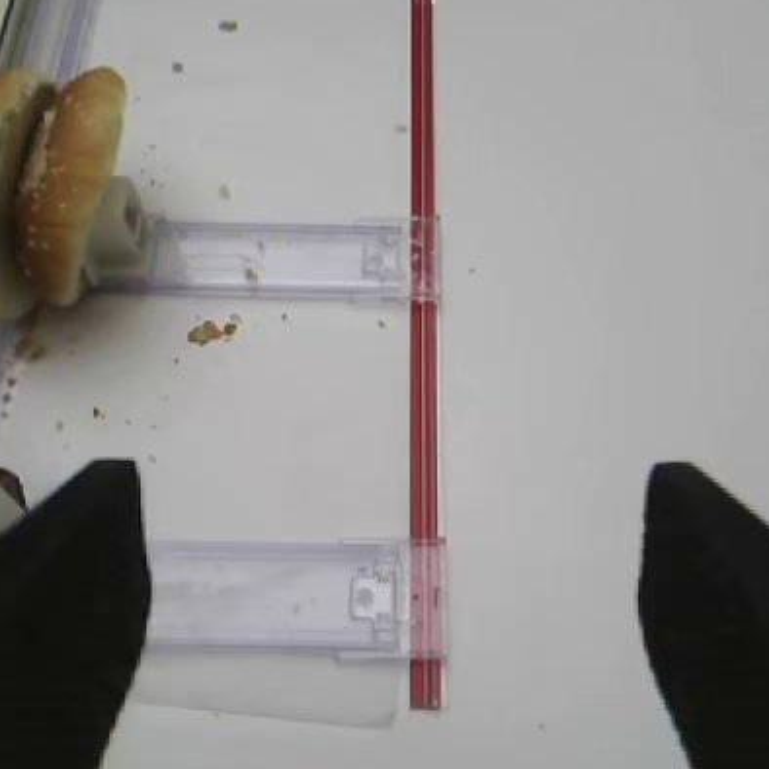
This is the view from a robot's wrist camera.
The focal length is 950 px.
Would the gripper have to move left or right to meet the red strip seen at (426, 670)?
right
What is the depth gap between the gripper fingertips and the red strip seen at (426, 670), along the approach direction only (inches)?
around 5.6 inches
